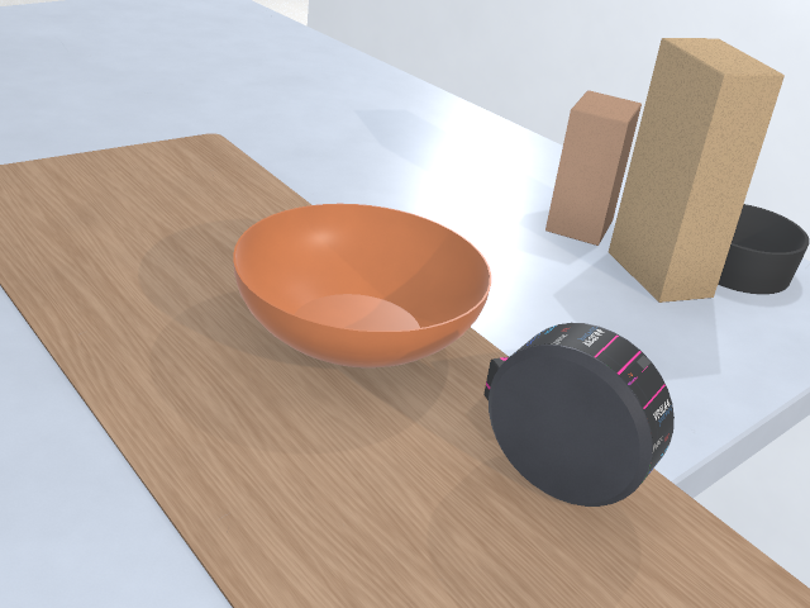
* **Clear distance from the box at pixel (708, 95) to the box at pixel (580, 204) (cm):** 1 cm
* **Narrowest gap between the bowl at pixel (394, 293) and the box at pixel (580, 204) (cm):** 14 cm
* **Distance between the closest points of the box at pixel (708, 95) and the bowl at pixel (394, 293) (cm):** 14 cm
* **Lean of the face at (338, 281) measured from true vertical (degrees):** 56°
